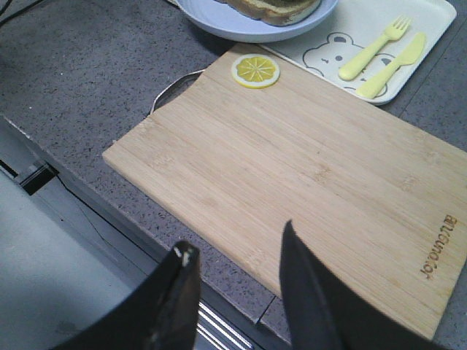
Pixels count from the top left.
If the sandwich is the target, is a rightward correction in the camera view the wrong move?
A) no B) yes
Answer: A
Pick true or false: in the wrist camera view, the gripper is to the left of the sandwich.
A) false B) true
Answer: B
